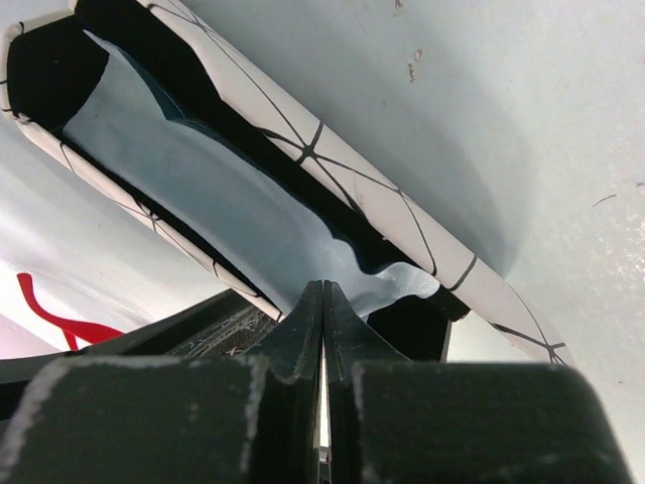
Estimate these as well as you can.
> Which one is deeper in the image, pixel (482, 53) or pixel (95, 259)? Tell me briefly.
My answer is pixel (95, 259).
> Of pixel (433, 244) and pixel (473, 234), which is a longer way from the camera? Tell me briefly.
Farther: pixel (473, 234)
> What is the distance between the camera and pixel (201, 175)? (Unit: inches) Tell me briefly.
About 5.2 in.
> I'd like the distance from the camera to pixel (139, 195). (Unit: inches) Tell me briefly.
Estimated at 5.3 in.
